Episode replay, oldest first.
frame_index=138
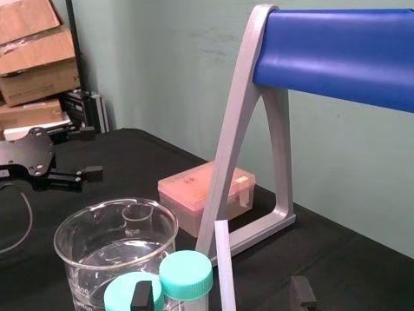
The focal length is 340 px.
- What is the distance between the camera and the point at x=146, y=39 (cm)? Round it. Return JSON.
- {"estimate_cm": 127}
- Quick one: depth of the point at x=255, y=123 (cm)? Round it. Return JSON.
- {"estimate_cm": 93}
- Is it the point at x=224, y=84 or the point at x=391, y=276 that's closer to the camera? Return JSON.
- {"estimate": "point at x=391, y=276"}
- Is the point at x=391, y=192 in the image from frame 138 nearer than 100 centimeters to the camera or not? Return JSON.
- {"estimate": true}
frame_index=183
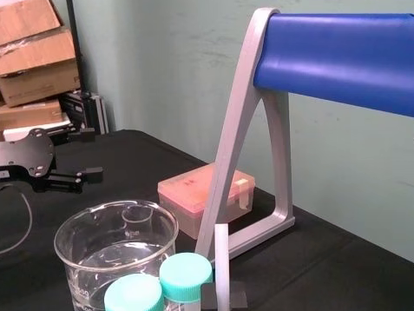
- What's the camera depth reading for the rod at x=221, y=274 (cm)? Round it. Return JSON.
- {"estimate_cm": 16}
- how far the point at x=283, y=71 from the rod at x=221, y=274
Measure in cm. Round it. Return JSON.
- {"estimate_cm": 21}
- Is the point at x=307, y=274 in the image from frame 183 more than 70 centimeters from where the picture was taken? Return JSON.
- {"estimate": false}
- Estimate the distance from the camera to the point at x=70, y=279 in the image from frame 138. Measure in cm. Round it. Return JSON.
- {"estimate_cm": 24}
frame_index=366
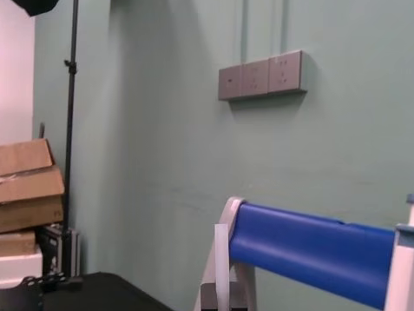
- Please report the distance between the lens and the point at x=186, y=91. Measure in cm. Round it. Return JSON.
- {"estimate_cm": 113}
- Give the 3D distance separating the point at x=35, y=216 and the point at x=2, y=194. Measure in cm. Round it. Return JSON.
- {"estimate_cm": 21}
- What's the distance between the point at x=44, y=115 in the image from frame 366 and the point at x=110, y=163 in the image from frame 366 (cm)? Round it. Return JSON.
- {"estimate_cm": 111}
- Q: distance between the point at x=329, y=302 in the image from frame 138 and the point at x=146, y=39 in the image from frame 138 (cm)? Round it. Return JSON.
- {"estimate_cm": 115}
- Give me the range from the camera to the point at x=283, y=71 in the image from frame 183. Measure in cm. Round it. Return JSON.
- {"estimate_cm": 31}
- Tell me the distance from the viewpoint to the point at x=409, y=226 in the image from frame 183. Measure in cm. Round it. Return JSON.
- {"estimate_cm": 66}
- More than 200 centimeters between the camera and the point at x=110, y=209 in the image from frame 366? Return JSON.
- {"estimate": false}
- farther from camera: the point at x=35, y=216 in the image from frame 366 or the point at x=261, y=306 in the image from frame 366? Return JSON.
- {"estimate": "point at x=35, y=216 in the image from frame 366"}
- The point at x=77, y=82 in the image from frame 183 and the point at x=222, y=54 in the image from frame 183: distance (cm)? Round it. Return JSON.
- {"estimate_cm": 113}
